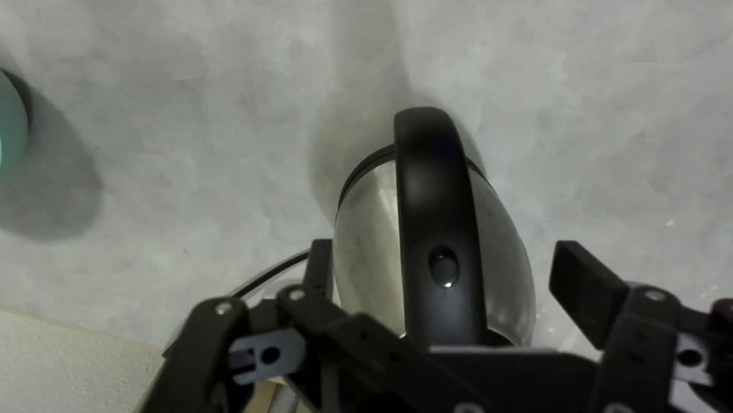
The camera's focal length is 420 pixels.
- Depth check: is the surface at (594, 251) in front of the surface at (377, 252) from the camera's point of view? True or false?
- False.
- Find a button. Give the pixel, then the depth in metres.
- (444, 268), 0.199m
